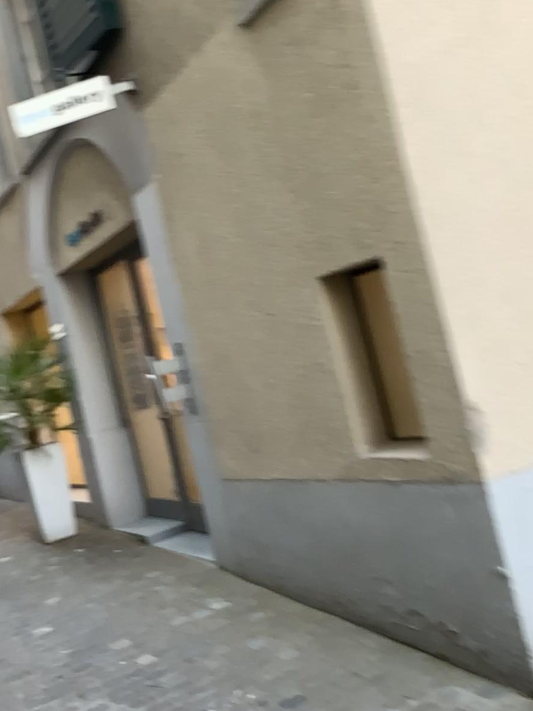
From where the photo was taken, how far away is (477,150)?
3452 mm

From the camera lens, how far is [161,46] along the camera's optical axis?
4809 mm

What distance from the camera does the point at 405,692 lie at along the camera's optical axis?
11.4 feet

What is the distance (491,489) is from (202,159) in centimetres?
223

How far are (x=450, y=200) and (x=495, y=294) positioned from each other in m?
0.36

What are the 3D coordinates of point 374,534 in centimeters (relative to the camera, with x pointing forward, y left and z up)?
(400, -43, -72)

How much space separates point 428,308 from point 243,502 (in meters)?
2.00

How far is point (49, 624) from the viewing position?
499cm

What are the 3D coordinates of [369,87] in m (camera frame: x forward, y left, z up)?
(3.35, -0.36, 0.93)

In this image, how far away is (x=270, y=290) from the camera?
170 inches

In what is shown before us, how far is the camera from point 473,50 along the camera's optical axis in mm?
3504

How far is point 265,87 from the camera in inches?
158

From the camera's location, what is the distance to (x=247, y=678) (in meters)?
3.85

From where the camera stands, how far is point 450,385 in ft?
10.9

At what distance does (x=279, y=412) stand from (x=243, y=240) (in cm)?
81

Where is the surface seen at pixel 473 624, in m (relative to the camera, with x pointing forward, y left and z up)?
(3.50, -0.72, -0.94)
